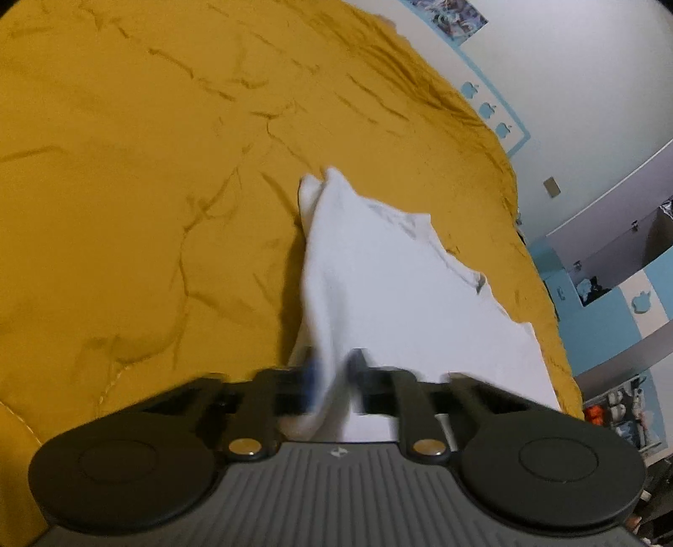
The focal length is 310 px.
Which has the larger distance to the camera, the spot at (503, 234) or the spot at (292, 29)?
spot at (503, 234)
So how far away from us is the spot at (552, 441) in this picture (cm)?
5.3
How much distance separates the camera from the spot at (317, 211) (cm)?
24.1
